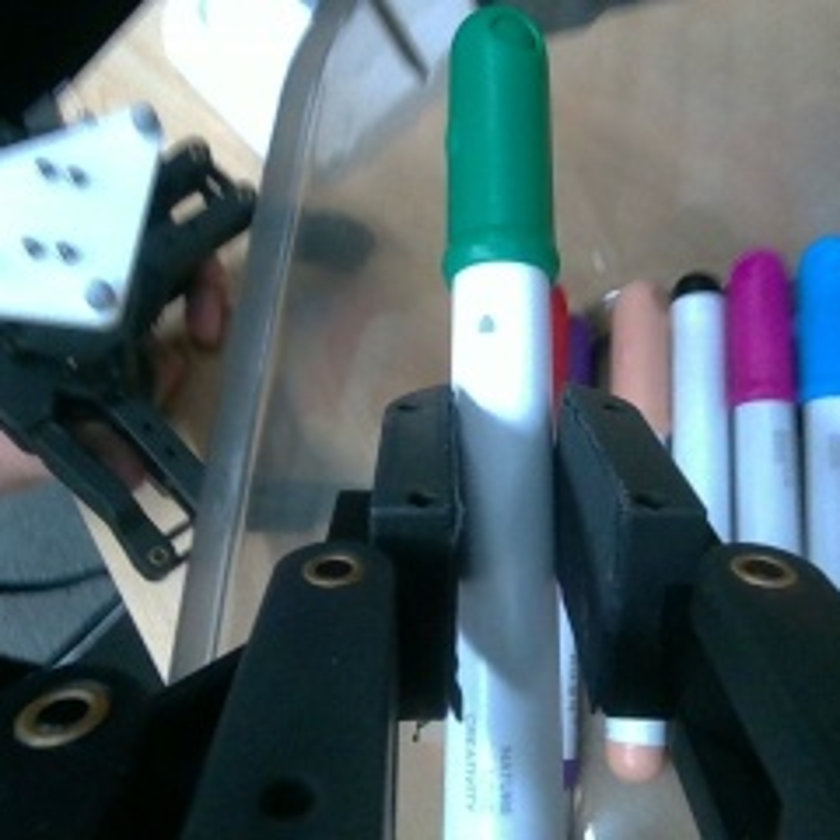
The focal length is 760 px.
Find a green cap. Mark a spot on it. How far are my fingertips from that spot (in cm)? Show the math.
Where the fingertips would meet: at (489, 463), depth ≈ 11.2 cm
Green cap: at (495, 159), depth ≈ 10.3 cm
Forward = object depth − fingertip depth = 10.3 − 11.2 = -0.9 cm
Right of the fingertips ≈ 0.0 cm
Down from the fingertips ≈ -4.2 cm
Distance = √(forward² + right² + down²) = √((-0.9)² + 0.0² + (-4.2)²) = 4.3 cm
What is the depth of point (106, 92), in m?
0.40
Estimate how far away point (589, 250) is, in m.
0.26
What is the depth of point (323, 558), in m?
0.07
